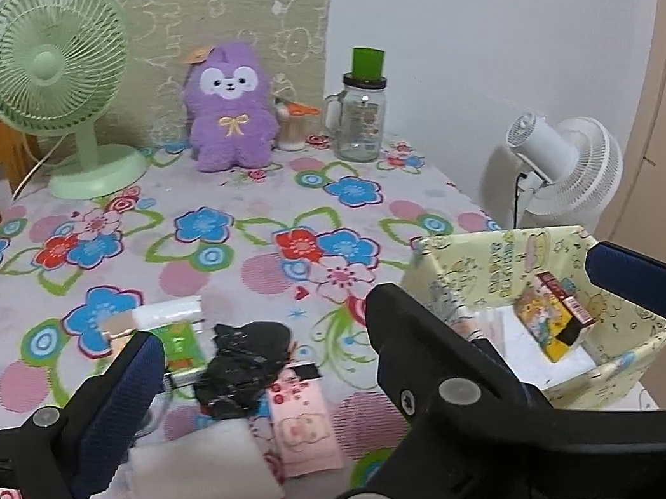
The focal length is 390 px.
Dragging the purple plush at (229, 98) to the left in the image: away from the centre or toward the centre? away from the centre
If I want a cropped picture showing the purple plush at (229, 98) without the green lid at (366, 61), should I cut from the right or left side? right
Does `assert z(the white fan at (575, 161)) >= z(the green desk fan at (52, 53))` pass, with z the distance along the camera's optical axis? yes
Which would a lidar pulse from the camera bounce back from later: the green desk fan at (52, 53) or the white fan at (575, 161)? the white fan
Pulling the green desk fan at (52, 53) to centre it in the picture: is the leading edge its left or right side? right
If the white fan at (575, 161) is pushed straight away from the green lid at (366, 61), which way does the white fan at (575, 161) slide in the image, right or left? right
